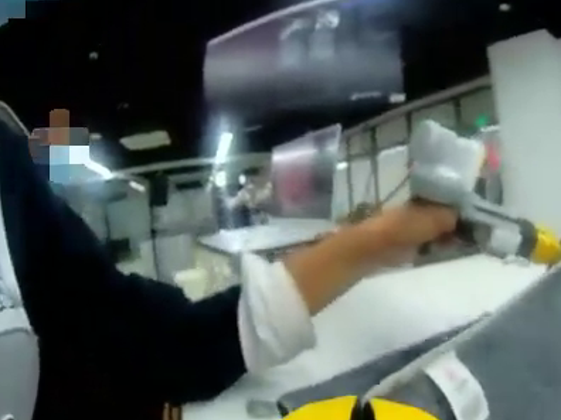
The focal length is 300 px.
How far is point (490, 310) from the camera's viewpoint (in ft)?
1.334

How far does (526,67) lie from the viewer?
2.030 meters

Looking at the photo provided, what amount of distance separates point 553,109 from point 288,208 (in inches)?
111.15

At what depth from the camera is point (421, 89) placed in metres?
4.076

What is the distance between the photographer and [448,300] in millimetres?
492

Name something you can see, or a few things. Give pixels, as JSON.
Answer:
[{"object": "grey towel", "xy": [547, 391]}, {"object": "white label", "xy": [455, 391]}]

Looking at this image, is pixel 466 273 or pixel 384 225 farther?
pixel 466 273

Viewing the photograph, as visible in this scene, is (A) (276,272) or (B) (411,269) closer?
(A) (276,272)

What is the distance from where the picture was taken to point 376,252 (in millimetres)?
282

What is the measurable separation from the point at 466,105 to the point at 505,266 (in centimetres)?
375.3

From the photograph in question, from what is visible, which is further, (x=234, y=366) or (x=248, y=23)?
(x=248, y=23)

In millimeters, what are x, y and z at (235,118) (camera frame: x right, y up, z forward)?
(-142, 275, 867)

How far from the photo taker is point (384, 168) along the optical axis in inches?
207.55

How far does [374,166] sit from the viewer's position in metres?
5.519

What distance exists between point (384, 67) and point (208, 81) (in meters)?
0.553

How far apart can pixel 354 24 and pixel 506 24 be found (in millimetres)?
2945

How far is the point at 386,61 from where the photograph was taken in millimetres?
628

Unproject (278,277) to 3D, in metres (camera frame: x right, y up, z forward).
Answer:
(-0.003, -0.064, 0.282)
